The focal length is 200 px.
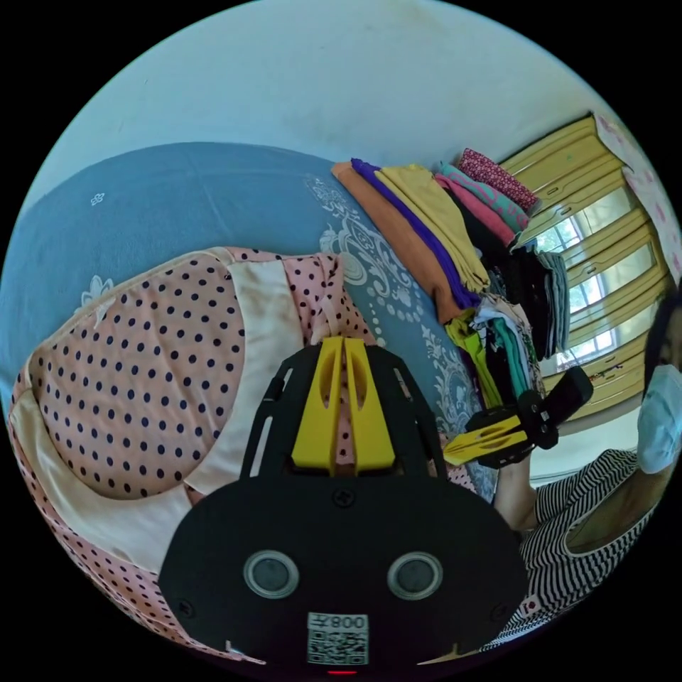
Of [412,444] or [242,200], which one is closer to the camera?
[412,444]

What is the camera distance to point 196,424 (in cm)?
15.1

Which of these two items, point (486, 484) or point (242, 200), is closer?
point (242, 200)

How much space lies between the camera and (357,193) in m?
0.430

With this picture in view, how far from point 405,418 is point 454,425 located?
0.416 meters

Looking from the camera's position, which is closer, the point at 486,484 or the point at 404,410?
the point at 404,410

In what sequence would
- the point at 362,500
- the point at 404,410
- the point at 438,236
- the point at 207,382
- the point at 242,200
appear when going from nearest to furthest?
1. the point at 362,500
2. the point at 404,410
3. the point at 207,382
4. the point at 242,200
5. the point at 438,236

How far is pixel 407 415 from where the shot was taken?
0.249 ft

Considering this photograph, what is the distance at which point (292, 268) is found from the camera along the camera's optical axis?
23.8 cm

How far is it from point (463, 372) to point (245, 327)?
531 mm

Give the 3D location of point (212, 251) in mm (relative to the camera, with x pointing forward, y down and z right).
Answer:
(173, -102, -143)

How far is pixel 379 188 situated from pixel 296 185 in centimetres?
19.7

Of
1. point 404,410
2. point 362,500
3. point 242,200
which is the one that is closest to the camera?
point 362,500

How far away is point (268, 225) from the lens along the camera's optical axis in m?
0.264

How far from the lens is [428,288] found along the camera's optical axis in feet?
1.524

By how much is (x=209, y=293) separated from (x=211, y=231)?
0.322ft

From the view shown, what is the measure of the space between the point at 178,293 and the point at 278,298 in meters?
0.117

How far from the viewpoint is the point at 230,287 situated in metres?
0.206

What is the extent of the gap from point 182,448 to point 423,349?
42.4 centimetres

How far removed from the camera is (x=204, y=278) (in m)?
0.189

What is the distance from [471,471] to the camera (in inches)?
15.27

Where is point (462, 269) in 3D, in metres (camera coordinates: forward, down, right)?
(0.394, -0.178, 0.272)

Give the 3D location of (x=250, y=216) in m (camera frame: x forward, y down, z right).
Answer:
(0.248, -0.200, -0.145)
